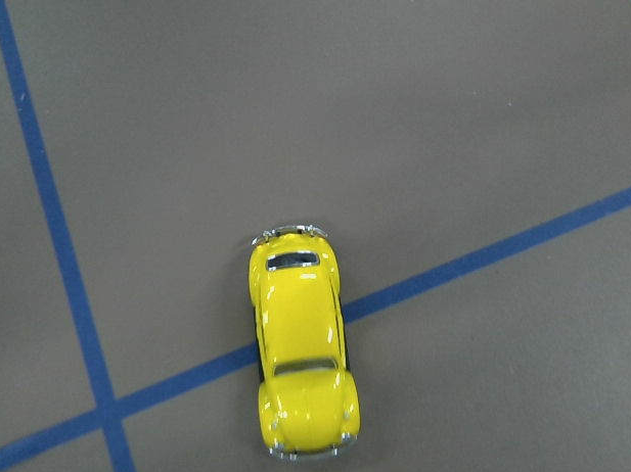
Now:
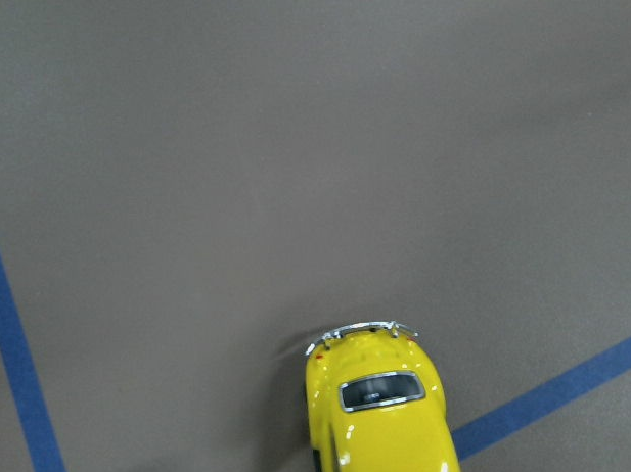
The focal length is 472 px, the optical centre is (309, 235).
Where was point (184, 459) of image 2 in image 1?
[169, 309]
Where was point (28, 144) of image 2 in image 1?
[72, 101]
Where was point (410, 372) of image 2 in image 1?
[312, 251]
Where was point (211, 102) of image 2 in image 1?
[202, 76]
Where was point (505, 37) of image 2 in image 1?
[421, 36]
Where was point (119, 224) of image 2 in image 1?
[133, 158]
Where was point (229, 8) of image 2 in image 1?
[219, 8]
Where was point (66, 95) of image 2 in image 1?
[100, 67]
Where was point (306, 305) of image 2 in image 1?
[257, 218]
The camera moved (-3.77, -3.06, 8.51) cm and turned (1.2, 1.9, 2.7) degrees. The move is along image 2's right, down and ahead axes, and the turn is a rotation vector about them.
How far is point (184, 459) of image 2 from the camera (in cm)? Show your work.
Match in image 1: (169, 309)
Lens distortion: small
With the camera's turn undone = (169, 309) rotated by (-1.2, -1.9, -2.7) degrees = (155, 327)
Parallax in y = 327 - 459 = -132 px
Pixels from centre = 327 - 235 = 92 px
Depth = (focal length * move down - pixels from centre * move ahead) / parallax = (472 * (-3.06) - 92 * 8.51) / (-132) = (-1444.32 - 782.92) / (-132) = -2227.24 / (-132) = 16.9 cm
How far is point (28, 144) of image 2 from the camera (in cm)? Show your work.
Match in image 1: (72, 101)
Lens distortion: small
With the camera's turn undone = (72, 101) rotated by (-1.2, -1.9, -2.7) degrees = (48, 121)
Parallax in y = 121 - 144 = -23 px
Pixels from centre = 121 - 235 = -114 px
Depth = (focal length * move down - pixels from centre * move ahead) / parallax = (472 * (-3.06) - (-114) * 8.51) / (-23) = (-1444.32 - (-970.14)) / (-23) = -474.18 / (-23) = 20.6 cm
